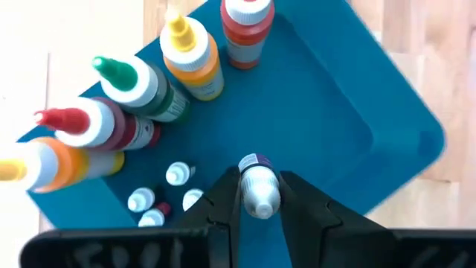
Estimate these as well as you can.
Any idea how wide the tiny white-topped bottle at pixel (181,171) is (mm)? I'd say 19 mm.
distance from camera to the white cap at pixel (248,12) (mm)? I'd estimate 139 mm.
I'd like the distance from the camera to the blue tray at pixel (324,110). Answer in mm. Estimated at 230 mm.
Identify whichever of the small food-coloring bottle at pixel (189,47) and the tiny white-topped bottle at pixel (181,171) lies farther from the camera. Farther: the tiny white-topped bottle
